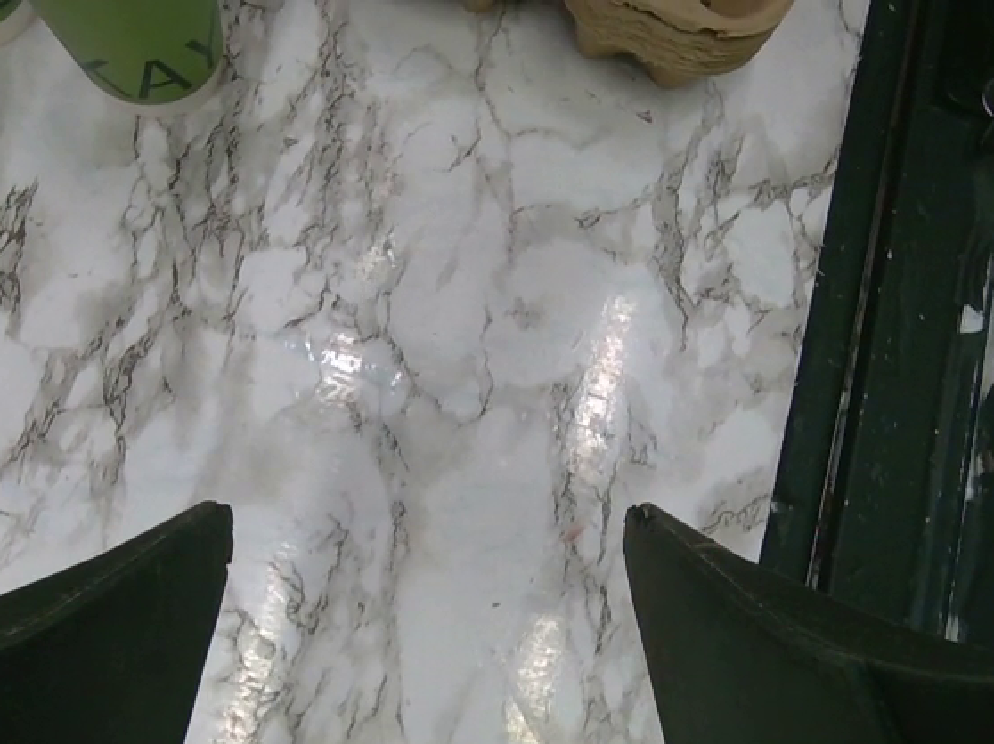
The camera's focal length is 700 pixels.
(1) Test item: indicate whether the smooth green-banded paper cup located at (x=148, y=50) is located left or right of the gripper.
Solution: Left.
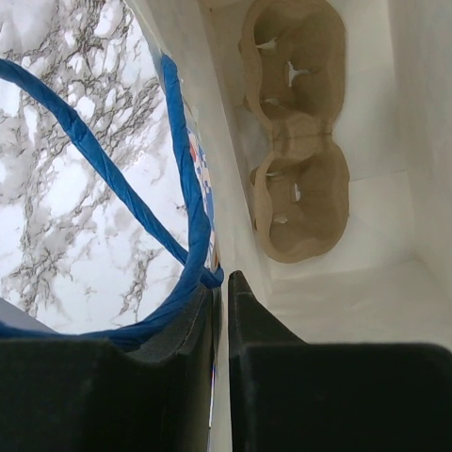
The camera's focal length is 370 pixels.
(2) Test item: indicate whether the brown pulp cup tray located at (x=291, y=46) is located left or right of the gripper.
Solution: Right.
